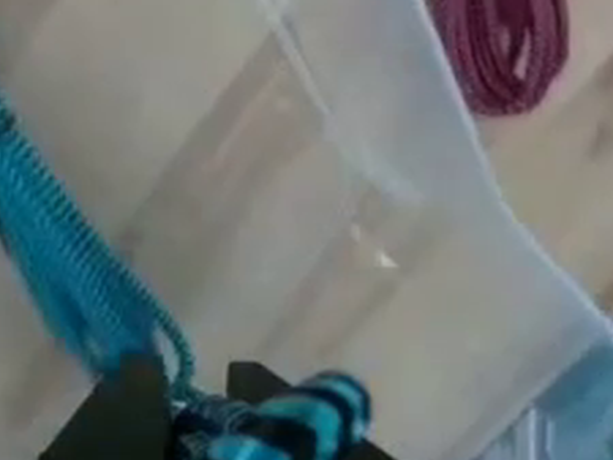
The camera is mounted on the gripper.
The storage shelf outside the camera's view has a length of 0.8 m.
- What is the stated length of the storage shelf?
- The stated length of the storage shelf is 0.8 m.
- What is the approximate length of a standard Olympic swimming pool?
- 50 metres
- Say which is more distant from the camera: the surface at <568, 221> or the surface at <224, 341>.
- Looks like the surface at <568, 221>.
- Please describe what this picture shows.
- The picture shows a dark gripper at a bundle of teal cord with black markings, beside a transparent plastic item on a pale surface, with a coiled dark pink cord at the upper right.
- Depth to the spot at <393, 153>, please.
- It's about 22.7 cm away.
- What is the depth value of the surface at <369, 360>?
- Depth: 27.0 cm.
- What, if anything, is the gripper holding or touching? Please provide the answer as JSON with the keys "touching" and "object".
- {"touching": true, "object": "bundle of teal cord with black markings"}
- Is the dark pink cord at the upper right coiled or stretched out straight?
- The dark pink cord is coiled into a bundle.
